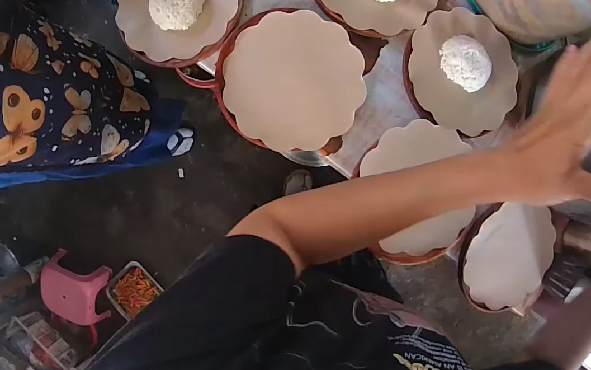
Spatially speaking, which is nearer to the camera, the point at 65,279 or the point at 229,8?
the point at 229,8

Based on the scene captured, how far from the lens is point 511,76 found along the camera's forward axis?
564 mm

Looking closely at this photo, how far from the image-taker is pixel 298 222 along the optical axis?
290mm

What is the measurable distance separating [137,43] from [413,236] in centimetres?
62.5

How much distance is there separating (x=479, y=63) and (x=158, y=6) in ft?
1.896

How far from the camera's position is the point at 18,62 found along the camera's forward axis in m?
0.379

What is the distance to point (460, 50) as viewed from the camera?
0.530 meters

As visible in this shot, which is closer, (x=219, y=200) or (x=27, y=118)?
(x=27, y=118)

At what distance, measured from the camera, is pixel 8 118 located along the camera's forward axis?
1.292ft

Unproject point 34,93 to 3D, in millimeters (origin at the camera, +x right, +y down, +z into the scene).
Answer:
(-428, -137, 431)

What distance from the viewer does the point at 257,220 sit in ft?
0.995

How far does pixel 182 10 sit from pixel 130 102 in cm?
36.1

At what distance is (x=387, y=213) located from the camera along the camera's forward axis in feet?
0.910

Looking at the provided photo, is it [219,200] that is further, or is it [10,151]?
[219,200]

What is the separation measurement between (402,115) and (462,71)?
0.141 metres

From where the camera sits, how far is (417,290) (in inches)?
56.40

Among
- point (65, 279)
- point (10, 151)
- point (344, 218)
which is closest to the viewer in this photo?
point (344, 218)

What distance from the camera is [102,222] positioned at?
4.634ft

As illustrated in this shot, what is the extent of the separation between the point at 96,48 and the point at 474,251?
3.111ft

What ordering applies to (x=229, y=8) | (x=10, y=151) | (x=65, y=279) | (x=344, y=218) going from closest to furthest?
(x=344, y=218)
(x=10, y=151)
(x=229, y=8)
(x=65, y=279)

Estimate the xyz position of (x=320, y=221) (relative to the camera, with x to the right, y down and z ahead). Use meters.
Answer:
(0.021, 0.030, 0.287)

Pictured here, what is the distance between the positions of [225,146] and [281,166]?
23.6cm

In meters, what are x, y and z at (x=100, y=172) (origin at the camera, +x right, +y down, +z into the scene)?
(-0.543, -0.023, 0.855)
